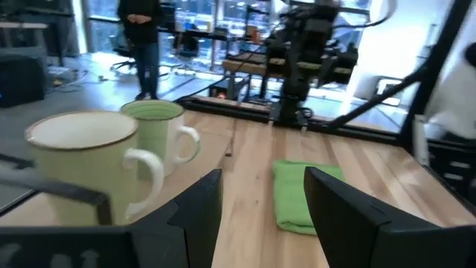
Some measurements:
<question>how much to nudge the hand left or right for the mug located at x=83, y=141
Give it in centimeters.</question>
<answer>15.5 to the left</answer>
<question>Tell me how much farther the gripper must advance to line up with the mug located at x=83, y=141. Give it in centimeters. Just the number.</question>
<answer>10.8</answer>
